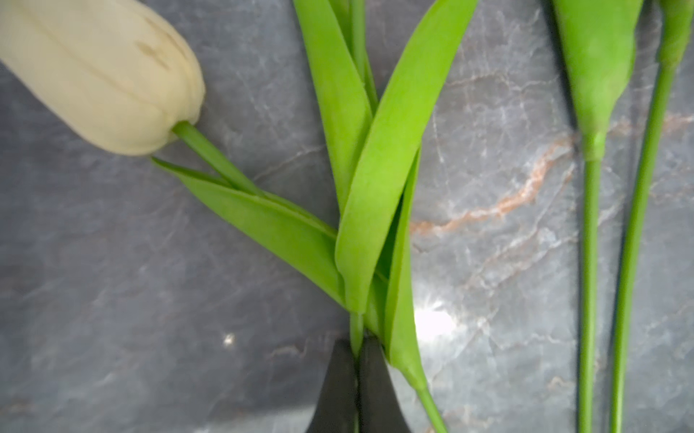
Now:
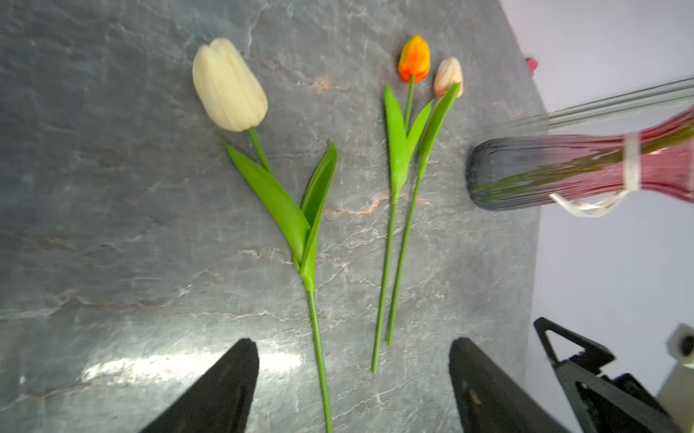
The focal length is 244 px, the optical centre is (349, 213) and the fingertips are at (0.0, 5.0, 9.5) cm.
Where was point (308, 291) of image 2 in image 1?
[417, 388]
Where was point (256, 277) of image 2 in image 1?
[309, 387]
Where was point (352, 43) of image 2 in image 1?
out of view
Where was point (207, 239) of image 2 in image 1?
[208, 351]
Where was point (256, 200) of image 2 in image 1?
[270, 259]
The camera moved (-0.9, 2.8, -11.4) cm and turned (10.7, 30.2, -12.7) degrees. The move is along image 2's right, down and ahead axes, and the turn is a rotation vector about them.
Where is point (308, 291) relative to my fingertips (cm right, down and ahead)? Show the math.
Same point in image 1: (417, 388)
Lens distortion: small
With the camera's turn undone = (417, 388) rotated by (-10.7, -30.2, 12.7) degrees = (230, 476)
Disparity in y = 476 - 291 = 185 px
Pixels from centre = 476 - 213 = 263 px
Depth = (focal length · move down - pixels from centre · move ahead) / disparity = (244 · 2.8 - 263 · (-11.4)) / 185 = (683.2 - (-2998.2)) / 185 = 3681.4 / 185 = 19.9 cm
Right of the camera ≈ -3.3 cm
Down from the camera ≈ 6.0 cm
From the fingertips = (right, down, depth) - fingertips = (-3.3, 6.0, 19.9) - (0.0, 5.0, 9.5) = (-3.3, 1.0, 10.4) cm
Would closing now pinch that exact spot? no
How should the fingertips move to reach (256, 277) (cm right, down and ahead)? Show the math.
Same point in image 1: (309, 387)
Lens distortion: small
With the camera's turn undone = (309, 387) rotated by (-10.7, -30.2, 12.7) degrees = (39, 520)
Disparity in y = 520 - 277 = 243 px
Pixels from centre = 520 - 213 = 307 px
Depth = (focal length · move down - pixels from centre · move ahead) / disparity = (244 · 2.8 - 307 · (-11.4)) / 243 = (683.2 - (-3499.8)) / 243 = 4183 / 243 = 17.2 cm
Right of the camera ≈ -6.6 cm
Down from the camera ≈ 4.3 cm
From the fingertips = (right, down, depth) - fingertips = (-6.6, 4.3, 17.2) - (0.0, 5.0, 9.5) = (-6.6, -0.7, 7.7) cm
Would closing now pinch that exact spot? no
